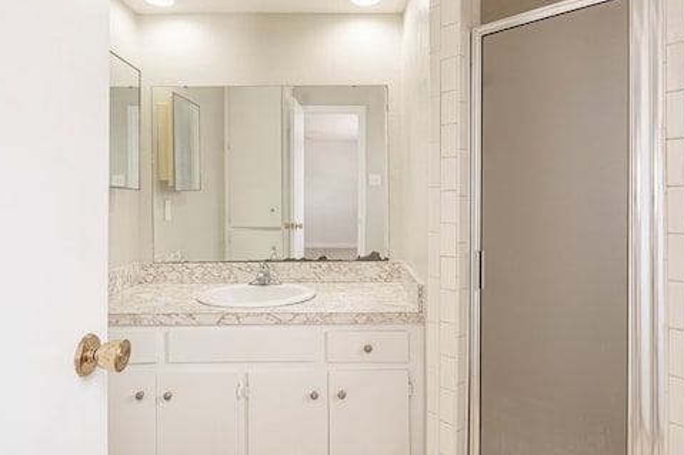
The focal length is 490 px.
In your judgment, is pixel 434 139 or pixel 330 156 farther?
pixel 330 156

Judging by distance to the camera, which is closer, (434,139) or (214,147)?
(434,139)

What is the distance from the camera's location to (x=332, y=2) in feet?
7.94

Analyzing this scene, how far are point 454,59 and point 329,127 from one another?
107cm

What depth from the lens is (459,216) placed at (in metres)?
1.63

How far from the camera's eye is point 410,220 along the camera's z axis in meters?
2.13

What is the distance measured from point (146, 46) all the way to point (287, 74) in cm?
76

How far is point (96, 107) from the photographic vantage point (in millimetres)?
791

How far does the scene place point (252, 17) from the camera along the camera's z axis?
8.42 ft

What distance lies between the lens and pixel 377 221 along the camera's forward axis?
8.54 ft

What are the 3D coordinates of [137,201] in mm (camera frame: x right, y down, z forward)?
(-1078, -136, 2576)

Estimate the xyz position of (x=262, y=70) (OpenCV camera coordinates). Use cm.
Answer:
(-43, -84, 259)

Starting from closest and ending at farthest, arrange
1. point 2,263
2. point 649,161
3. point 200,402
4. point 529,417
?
point 2,263, point 649,161, point 529,417, point 200,402

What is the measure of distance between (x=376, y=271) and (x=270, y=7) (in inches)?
58.0

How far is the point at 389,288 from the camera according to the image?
2434mm

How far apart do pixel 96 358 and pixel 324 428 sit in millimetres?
1366

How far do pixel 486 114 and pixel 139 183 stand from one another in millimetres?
1814

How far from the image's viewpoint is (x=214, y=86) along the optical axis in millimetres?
2599

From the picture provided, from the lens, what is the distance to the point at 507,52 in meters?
1.56

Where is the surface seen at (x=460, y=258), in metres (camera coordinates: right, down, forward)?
(0.40, 0.11, 1.64)

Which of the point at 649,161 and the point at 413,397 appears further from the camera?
the point at 413,397

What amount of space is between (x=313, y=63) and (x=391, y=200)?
0.84 m

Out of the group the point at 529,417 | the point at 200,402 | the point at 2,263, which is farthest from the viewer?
the point at 200,402
